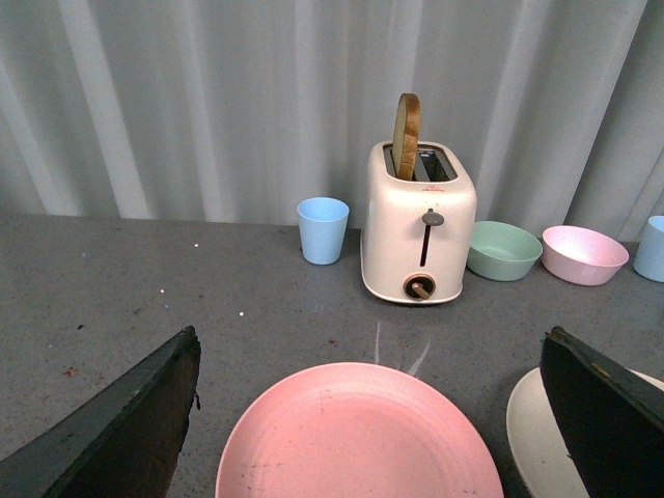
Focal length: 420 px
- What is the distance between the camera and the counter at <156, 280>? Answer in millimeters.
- 593 millimeters.
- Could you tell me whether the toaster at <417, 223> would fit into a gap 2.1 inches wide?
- No
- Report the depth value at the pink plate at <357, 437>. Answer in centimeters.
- 39.2 centimeters from the camera.
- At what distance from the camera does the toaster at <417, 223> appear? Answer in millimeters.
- Estimated at 484 millimeters.
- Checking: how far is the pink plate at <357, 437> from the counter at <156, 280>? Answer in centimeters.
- 36.8 centimeters
